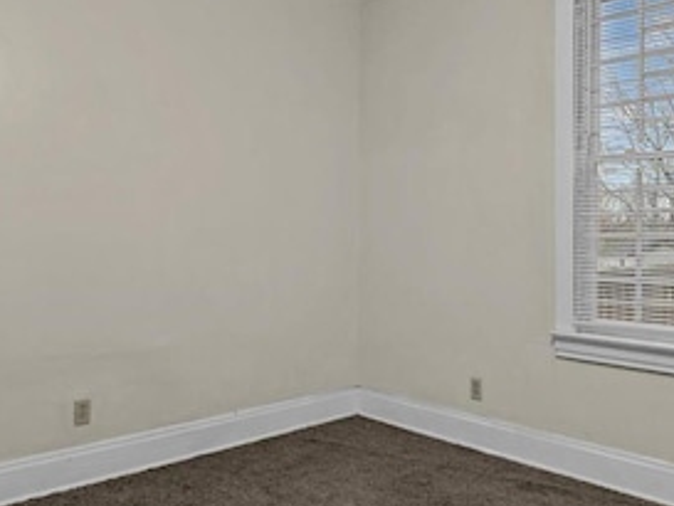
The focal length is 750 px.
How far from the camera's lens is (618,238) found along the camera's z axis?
11.3 ft

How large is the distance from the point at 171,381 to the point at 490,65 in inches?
90.6

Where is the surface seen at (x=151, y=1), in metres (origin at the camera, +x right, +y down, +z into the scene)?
(-0.90, -1.22, 3.65)

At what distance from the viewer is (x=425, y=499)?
3243 mm

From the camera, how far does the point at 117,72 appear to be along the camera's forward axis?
3532 mm

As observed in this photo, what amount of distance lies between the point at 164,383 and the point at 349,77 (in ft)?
7.00

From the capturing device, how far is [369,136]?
461 cm

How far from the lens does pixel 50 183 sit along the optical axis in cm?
334

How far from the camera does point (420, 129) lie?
14.0 feet

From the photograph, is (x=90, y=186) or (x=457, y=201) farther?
(x=457, y=201)

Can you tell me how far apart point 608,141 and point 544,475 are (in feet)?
5.21

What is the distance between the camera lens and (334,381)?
14.9 ft

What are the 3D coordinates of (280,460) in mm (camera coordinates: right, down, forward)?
(-281, 1031, 3774)

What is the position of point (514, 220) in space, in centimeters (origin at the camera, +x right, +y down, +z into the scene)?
(91, -16, 382)

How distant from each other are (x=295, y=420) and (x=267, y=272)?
860 mm

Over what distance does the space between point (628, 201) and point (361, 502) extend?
178cm

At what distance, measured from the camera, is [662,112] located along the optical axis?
3.26 m

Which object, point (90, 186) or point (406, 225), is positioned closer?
point (90, 186)

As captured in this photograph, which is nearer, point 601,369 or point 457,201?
point 601,369

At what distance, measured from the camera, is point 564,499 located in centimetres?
323

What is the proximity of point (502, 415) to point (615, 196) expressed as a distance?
4.13ft
